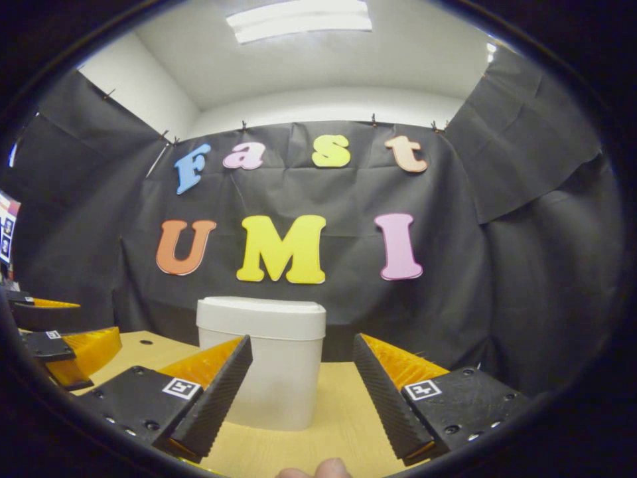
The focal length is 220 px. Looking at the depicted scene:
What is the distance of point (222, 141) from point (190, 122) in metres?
1.34

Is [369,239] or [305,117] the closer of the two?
[369,239]

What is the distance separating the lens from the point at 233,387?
0.10 m

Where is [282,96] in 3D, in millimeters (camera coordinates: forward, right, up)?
(1796, -365, 1781)

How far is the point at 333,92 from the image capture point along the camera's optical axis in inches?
68.89

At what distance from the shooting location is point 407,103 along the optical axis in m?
1.62

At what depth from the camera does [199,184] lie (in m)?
0.97

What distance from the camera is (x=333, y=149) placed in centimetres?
99.3

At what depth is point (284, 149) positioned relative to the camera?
1.02m

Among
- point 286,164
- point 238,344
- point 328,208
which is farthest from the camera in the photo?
point 286,164

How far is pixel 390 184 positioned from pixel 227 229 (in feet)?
2.48

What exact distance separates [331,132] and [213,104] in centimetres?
199.5

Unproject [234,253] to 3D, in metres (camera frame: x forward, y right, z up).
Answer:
(0.834, -0.350, -0.069)

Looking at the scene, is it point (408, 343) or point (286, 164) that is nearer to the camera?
point (408, 343)

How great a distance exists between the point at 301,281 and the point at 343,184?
0.51 metres

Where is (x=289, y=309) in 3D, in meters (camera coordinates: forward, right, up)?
(0.272, -0.039, -0.109)

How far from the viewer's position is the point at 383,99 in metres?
1.66

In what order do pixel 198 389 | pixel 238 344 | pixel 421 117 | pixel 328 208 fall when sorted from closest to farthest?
1. pixel 198 389
2. pixel 238 344
3. pixel 328 208
4. pixel 421 117

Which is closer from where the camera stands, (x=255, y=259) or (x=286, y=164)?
(x=255, y=259)

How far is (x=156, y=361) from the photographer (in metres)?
0.41

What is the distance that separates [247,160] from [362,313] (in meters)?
0.98

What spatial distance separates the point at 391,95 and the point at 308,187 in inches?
75.07

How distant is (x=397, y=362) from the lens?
0.350ft
